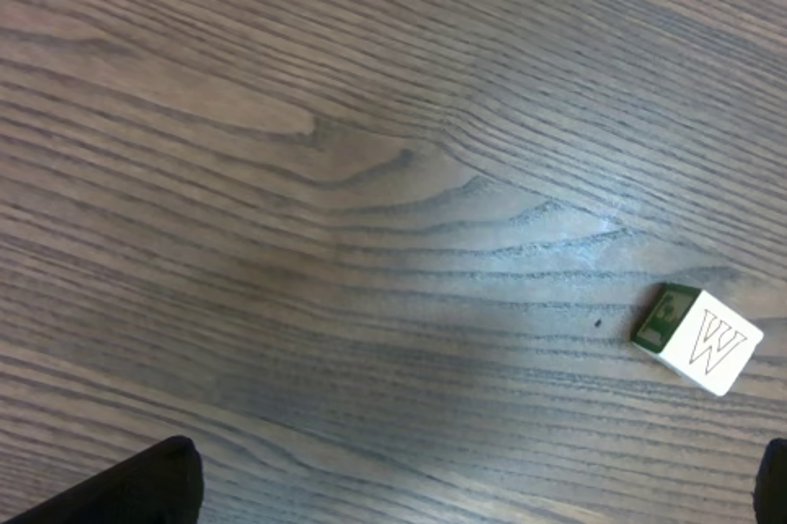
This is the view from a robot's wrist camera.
object width the small pale wooden cube seen at (699, 337) (centimeters) = 4
